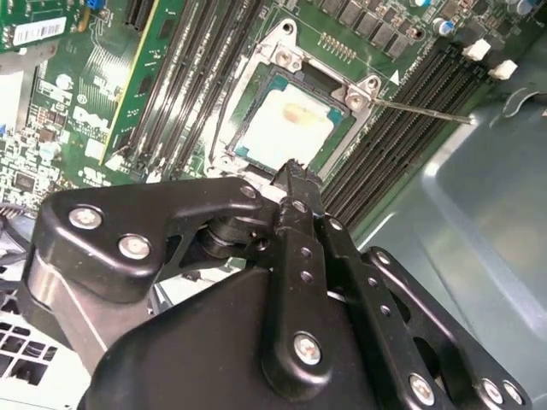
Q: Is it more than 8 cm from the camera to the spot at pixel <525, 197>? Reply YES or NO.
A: YES
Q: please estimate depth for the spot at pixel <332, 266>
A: approx. 10.5 cm
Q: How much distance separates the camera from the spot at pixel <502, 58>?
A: approx. 17.0 cm
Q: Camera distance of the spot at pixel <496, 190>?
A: approx. 17.1 cm
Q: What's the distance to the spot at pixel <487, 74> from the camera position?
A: approx. 18.0 cm
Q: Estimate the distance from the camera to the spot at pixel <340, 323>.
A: approx. 8.3 cm
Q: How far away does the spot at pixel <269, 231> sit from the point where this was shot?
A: approx. 11.1 cm
